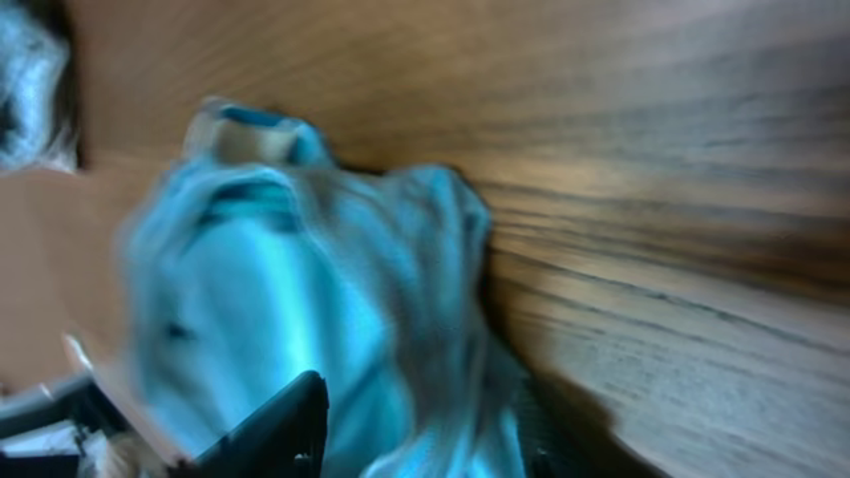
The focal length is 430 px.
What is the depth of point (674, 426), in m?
0.117
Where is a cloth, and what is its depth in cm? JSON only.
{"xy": [302, 263], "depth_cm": 11.2}
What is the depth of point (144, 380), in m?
0.137
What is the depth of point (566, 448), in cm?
6.5
